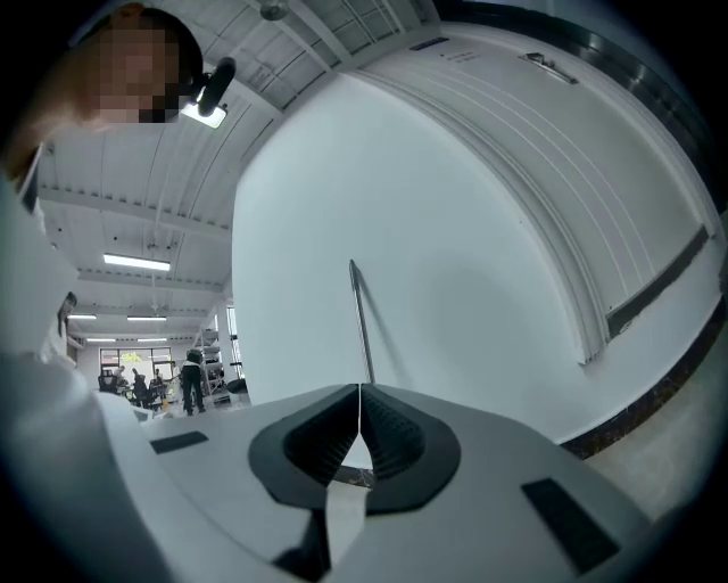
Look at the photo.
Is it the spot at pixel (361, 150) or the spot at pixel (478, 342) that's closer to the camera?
spot at pixel (478, 342)
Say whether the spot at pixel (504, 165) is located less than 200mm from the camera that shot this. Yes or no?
no
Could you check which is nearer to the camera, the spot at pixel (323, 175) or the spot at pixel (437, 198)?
spot at pixel (437, 198)
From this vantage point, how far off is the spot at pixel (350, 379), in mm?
467
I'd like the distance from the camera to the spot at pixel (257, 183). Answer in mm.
991
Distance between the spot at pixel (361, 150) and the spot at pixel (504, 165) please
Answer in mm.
483
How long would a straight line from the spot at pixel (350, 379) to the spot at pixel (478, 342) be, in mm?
349
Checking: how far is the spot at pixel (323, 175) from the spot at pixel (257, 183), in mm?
759
